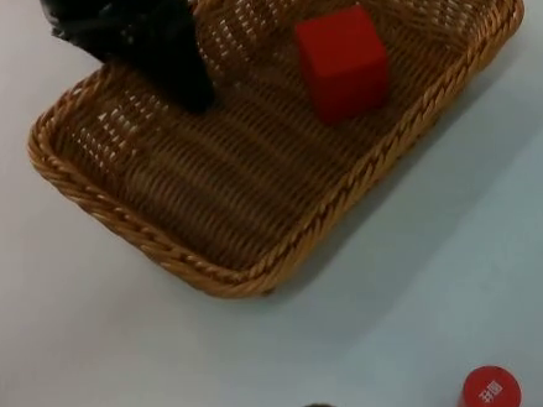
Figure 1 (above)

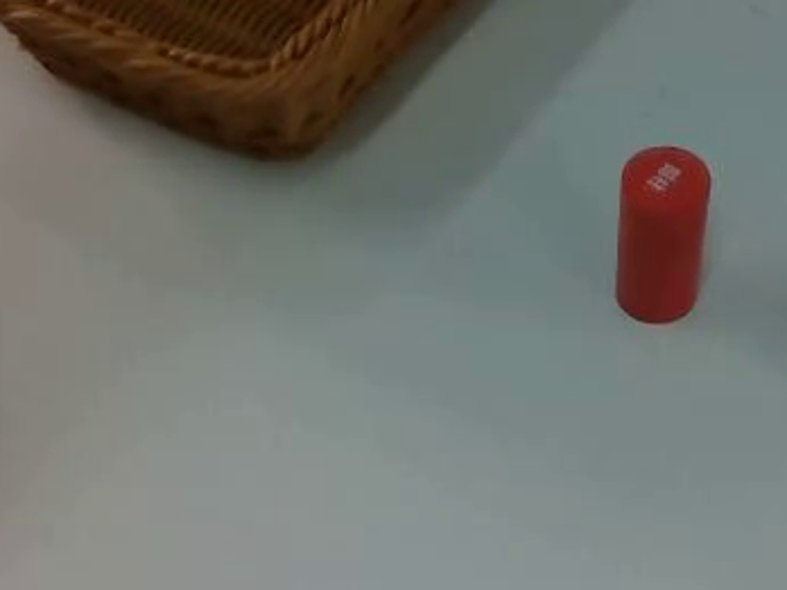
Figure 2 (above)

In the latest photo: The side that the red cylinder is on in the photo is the right.
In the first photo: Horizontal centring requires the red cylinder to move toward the left.
